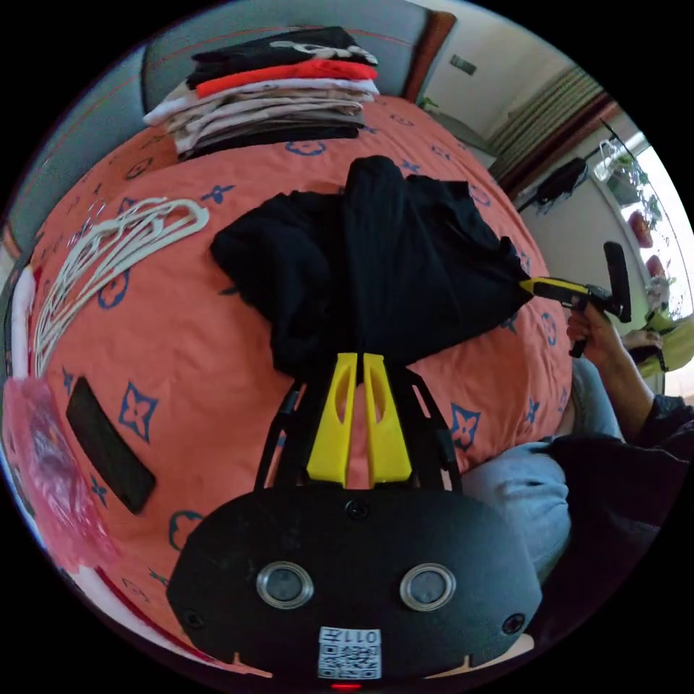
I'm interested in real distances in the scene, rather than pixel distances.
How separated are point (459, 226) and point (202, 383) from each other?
1.292ft

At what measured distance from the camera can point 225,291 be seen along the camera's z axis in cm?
18.8

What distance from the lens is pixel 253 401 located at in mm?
180

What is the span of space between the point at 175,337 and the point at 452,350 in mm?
322

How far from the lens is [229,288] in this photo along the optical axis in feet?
0.62

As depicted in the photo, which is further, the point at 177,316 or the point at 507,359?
the point at 507,359

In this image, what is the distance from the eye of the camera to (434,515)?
43mm

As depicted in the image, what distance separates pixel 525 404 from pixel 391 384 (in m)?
0.33

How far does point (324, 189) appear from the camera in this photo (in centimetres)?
24.1

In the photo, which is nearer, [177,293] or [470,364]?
[177,293]

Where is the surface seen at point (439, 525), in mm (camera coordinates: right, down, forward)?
(25, 47, 40)

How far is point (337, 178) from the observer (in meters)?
0.25

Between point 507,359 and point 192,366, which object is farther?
point 507,359

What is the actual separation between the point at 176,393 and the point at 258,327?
0.11 meters

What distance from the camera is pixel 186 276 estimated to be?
0.18 metres

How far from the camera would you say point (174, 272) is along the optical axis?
0.564ft

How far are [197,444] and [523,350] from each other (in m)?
0.48

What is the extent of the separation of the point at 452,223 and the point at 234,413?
1.242 ft

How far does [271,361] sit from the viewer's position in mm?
190

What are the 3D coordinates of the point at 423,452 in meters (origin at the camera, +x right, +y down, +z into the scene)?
(0.027, 0.036, 0.067)

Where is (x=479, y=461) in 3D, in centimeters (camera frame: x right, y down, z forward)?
(18.3, 15.2, 22.6)
